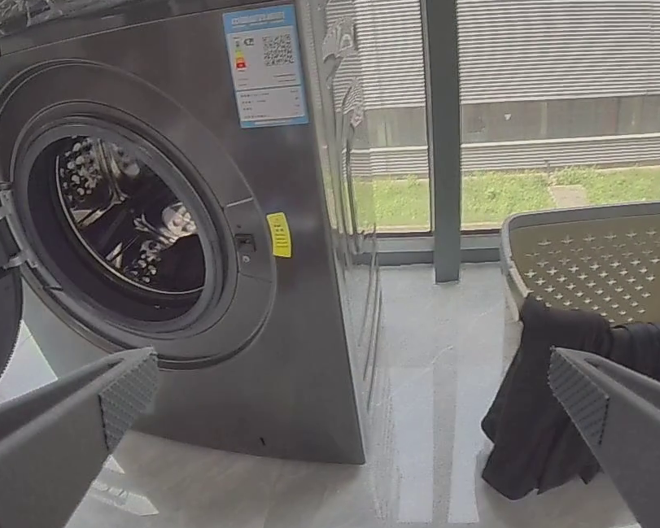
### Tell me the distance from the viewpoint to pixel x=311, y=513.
approx. 670 mm

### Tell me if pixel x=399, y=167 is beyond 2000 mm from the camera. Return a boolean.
false

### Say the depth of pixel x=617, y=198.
approx. 1026 mm

